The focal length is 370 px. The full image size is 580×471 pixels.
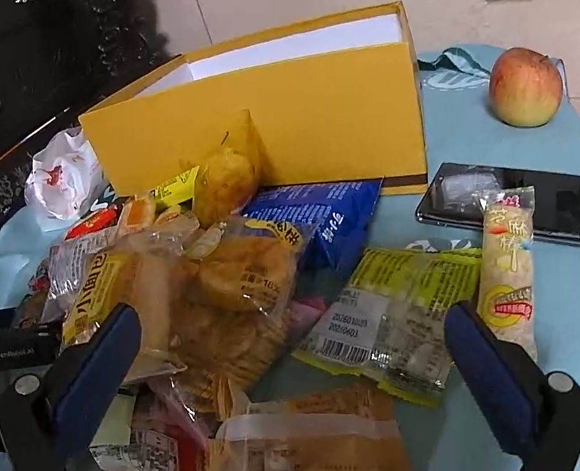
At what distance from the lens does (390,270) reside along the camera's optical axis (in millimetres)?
199

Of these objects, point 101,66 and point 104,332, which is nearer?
point 104,332

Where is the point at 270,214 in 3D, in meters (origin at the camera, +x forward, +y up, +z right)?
(0.241, 0.014, -0.013)

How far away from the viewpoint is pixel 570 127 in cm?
27.2

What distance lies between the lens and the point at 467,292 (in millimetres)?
178

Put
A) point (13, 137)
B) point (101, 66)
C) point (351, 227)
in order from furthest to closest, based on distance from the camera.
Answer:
1. point (101, 66)
2. point (13, 137)
3. point (351, 227)

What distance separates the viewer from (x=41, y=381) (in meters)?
0.064

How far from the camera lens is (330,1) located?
19.05 inches

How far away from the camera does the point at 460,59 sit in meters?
0.434

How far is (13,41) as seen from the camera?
40.1 centimetres

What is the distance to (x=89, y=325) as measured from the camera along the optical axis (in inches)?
5.44

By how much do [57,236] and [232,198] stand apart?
0.942 ft

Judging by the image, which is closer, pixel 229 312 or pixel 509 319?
pixel 509 319

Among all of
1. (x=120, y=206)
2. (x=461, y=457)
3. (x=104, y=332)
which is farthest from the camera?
(x=120, y=206)

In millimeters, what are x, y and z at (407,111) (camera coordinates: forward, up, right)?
(227, 82, 79)

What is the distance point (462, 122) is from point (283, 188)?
8.11 inches

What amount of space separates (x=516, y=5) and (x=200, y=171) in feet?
1.710

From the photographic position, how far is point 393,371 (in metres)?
0.162

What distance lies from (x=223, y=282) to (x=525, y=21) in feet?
1.865

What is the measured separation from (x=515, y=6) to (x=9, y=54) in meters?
0.791

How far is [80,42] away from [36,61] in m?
0.112

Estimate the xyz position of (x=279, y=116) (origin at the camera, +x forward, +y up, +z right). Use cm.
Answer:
(25.4, 8.5, -0.8)
